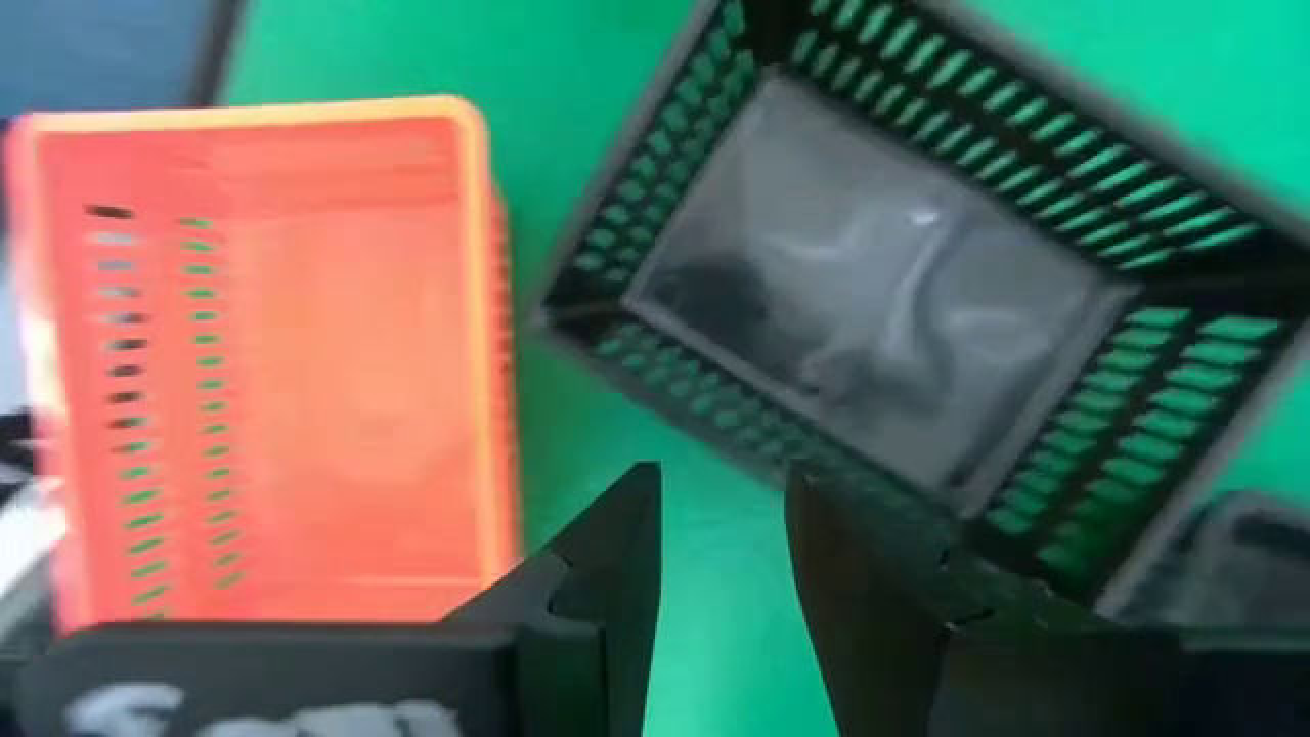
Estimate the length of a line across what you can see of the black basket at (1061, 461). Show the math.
Physical size: about 15.8 cm
Opposite edges: (639, 108), (1211, 456)
Size in pixels = sqrt((1211 - 639)^2 + (456 - 108)^2) = 670 px
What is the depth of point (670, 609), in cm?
22.4
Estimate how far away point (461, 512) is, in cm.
22.6
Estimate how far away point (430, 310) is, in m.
0.221
